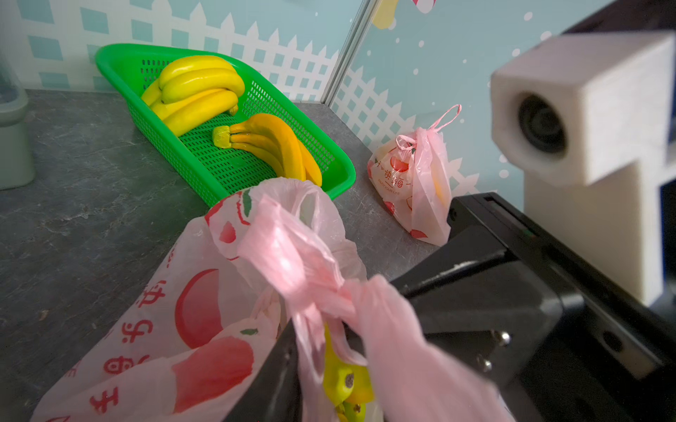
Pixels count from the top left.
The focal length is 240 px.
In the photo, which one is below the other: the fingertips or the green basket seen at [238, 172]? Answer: the fingertips
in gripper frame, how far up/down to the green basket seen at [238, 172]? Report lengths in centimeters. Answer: 5.8 cm down
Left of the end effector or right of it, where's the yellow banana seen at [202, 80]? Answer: left
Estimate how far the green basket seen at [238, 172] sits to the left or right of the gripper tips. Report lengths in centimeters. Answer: 18.9 cm to the left
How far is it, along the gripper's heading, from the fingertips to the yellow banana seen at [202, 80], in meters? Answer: 0.371 m
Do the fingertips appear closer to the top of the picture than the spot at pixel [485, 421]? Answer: yes
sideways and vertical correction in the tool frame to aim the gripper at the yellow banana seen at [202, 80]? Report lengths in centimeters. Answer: 22.8 cm to the left, then 8.4 cm up
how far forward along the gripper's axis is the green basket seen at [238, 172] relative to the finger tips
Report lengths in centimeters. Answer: 35.0 cm
